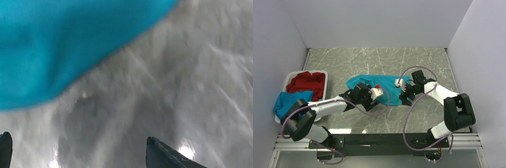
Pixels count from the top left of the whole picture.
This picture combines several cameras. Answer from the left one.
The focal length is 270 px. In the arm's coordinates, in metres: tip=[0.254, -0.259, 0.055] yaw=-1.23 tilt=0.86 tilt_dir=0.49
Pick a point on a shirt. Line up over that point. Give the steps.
Shirt: pixel (7, 19)
Where the gripper would land: (91, 132)
Gap right in the image ~ -0.032 m
Gap up in the image ~ 0.062 m
Image right, in the arm's axes = (cos(yaw), sin(yaw)) = (cos(-1.23), sin(-1.23)) = (0.334, -0.942)
Image up, in the arm's axes = (-sin(yaw), cos(yaw)) = (0.942, 0.334)
Move = gap right * image right + gap up * image up = -0.032 * (0.334, -0.942) + 0.062 * (0.942, 0.334) = (0.048, 0.051) m
New position = tip + move = (0.254, -0.259) + (0.048, 0.051) = (0.302, -0.208) m
Distance to move = sqrt(0.048**2 + 0.051**2) = 0.070 m
Lined up to begin with (within 0.02 m)? 0.070 >= 0.02, so no
